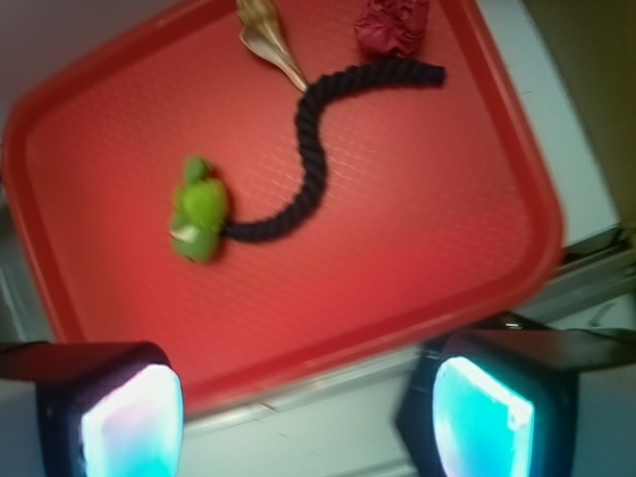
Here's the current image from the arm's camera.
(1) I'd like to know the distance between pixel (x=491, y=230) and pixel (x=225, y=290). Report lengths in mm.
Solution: 209
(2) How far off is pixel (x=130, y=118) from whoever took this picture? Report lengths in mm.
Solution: 278
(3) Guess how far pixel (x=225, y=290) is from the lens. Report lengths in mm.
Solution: 275
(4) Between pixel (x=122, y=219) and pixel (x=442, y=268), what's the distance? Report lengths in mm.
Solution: 265
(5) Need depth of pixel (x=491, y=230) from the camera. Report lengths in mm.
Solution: 255
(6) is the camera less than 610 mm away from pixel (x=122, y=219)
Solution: Yes
